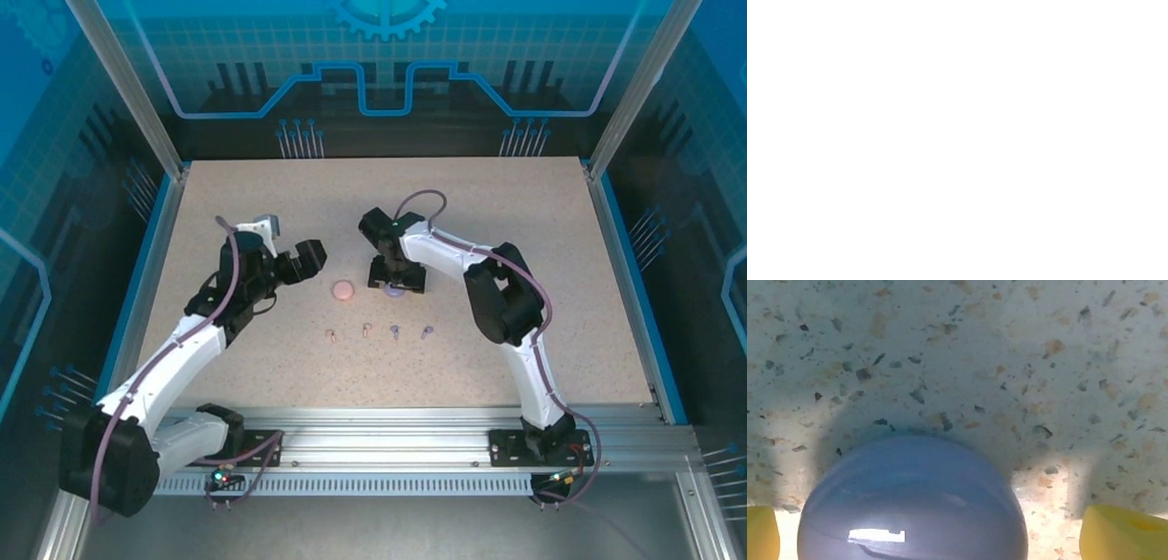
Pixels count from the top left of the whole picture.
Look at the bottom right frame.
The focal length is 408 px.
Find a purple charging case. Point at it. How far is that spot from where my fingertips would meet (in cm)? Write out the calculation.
Where the fingertips would meet: pixel (928, 526), depth: about 9.3 cm
Purple charging case: pixel (912, 538), depth: about 7.7 cm
Forward = object depth - fingertip depth = 7.7 - 9.3 = -1.6 cm
Right of the fingertips: about -0.3 cm
Down from the fingertips: about -0.4 cm
Distance = sqrt(forward^2 + right^2 + down^2) = sqrt((-1.6)^2 + (-0.3)^2 + (-0.4)^2) = 1.7 cm
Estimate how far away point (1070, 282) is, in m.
0.08
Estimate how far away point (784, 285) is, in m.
0.08
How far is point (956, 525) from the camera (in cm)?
7.6
